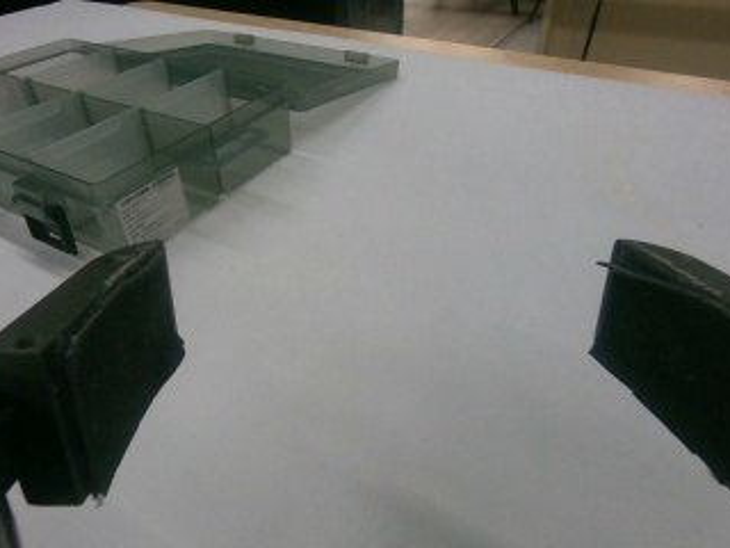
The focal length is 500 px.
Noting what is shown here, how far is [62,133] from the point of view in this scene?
260mm

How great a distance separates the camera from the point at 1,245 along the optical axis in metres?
0.230

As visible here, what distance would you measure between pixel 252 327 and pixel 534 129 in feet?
0.737

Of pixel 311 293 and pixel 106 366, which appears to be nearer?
pixel 106 366

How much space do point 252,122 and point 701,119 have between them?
0.277 meters

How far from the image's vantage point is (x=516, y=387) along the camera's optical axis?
0.167m

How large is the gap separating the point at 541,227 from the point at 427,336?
0.090 meters

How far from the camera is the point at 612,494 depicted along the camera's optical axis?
13.9 centimetres

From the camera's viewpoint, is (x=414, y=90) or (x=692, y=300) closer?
(x=692, y=300)

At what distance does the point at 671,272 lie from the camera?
3.21 inches

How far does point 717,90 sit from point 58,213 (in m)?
0.460

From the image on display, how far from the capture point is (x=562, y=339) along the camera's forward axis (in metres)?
0.182

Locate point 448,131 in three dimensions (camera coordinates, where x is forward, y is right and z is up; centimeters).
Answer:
(31.3, 5.2, 9.0)

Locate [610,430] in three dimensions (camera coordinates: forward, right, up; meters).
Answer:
(0.154, 0.075, -0.048)

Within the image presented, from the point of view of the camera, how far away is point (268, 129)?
268 millimetres

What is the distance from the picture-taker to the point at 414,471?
14.5 centimetres

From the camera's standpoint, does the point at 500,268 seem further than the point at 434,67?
No

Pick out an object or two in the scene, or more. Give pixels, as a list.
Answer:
- compartment box [83,126]
